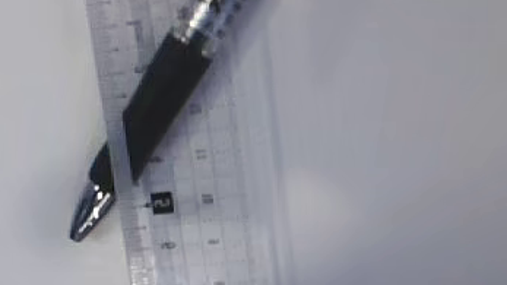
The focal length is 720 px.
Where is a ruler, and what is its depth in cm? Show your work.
Location: (199, 238)
Opposite edges: (131, 274), (272, 252)
Size in pixels = √((272 - 131)² + (274 - 252)²) = 143 px
Actual size ≈ 3.5 cm
Distance from the camera = focal length · actual size / size in pixels = 720 · 3.5 / 143 = 17.6 cm
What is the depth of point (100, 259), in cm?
18.2
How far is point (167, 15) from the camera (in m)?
0.161
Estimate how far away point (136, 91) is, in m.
0.162
